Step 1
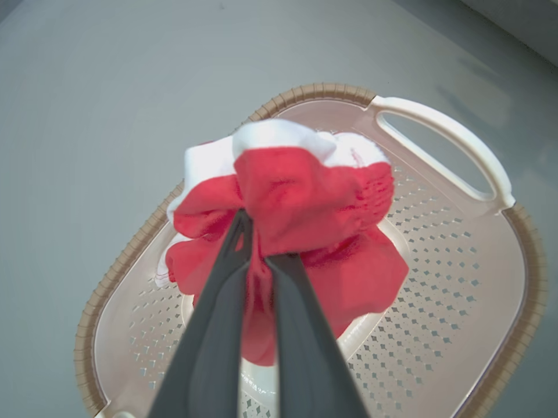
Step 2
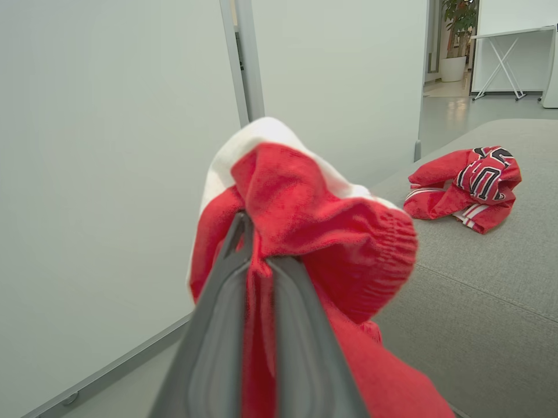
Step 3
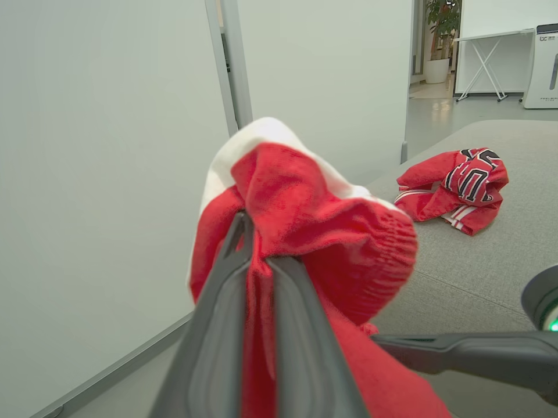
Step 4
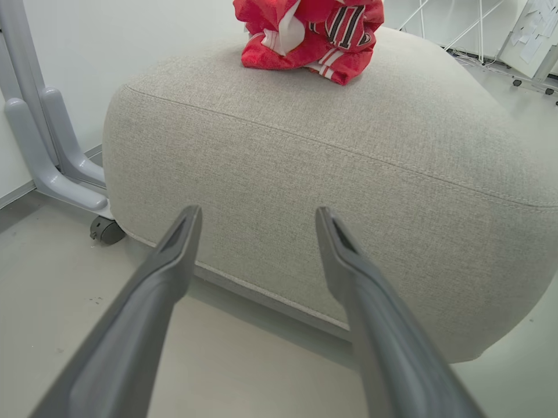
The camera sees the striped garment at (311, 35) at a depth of 12.5 in.
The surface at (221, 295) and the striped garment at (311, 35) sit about 15.6 in from each other.
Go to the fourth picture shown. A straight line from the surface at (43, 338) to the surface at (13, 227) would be 10.1 in long.
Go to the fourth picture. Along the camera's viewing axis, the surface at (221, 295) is 18.5 in out.
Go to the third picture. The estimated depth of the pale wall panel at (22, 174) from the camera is 15.9 in.
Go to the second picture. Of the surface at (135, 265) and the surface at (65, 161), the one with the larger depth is the surface at (135, 265).
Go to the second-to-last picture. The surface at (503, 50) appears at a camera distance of 112.3 in.
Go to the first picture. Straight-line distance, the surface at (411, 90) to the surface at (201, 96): 10.2 in.
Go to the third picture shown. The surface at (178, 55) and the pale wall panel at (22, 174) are 13.9 in apart.
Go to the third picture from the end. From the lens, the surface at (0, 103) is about 14.4 in away.
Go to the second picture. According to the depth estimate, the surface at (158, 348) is 27.2 in from the camera.
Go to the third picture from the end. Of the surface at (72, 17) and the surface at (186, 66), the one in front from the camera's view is the surface at (72, 17).
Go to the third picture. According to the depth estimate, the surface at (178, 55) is 21.2 in from the camera.
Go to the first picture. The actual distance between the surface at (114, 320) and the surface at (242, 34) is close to 14.0 in.
